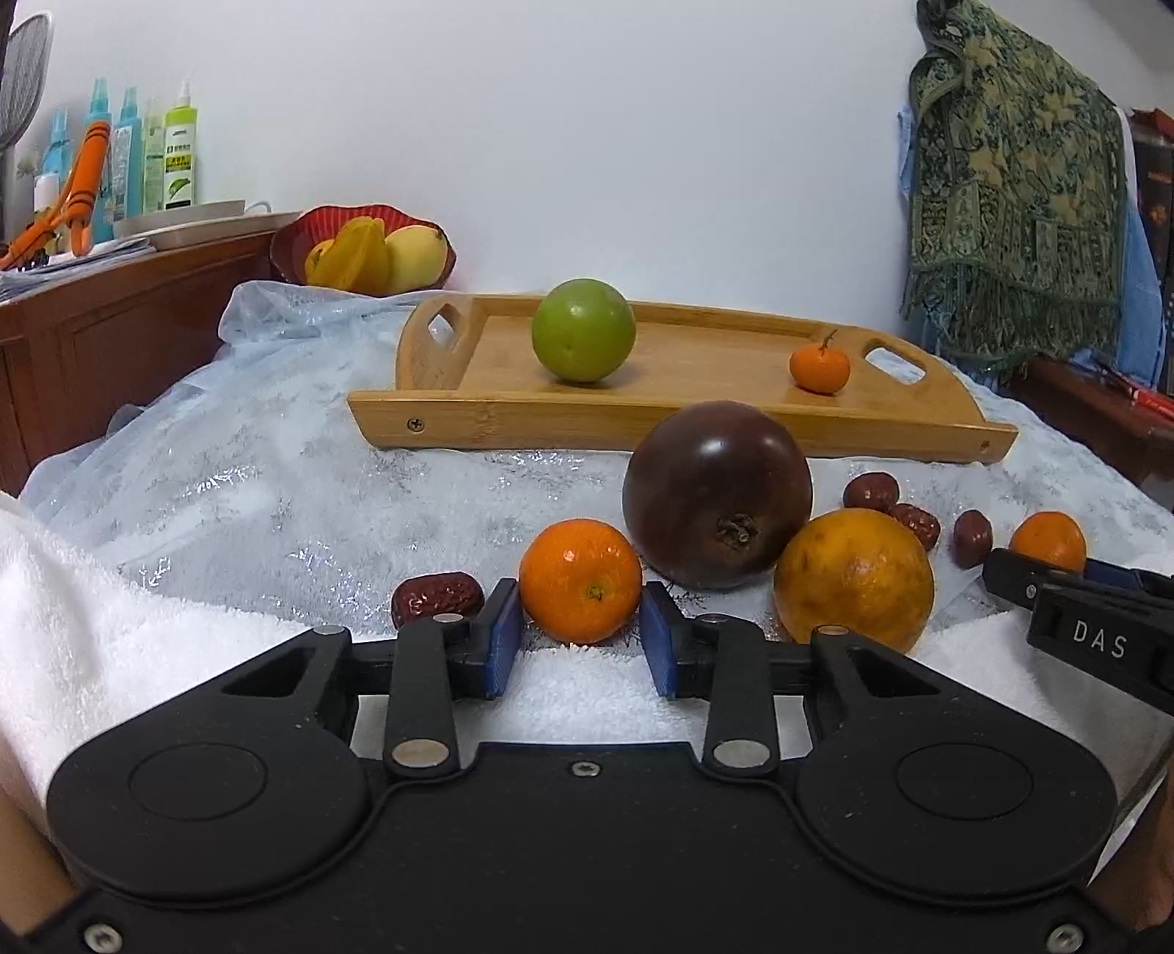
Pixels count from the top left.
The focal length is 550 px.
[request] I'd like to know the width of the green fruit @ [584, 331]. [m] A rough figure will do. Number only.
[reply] 0.06
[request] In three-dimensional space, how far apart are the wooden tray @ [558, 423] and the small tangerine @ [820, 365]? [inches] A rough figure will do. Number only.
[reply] 7
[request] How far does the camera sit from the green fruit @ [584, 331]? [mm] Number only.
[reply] 285
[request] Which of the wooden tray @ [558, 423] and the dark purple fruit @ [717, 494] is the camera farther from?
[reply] wooden tray
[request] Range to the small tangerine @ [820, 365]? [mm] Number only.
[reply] 322
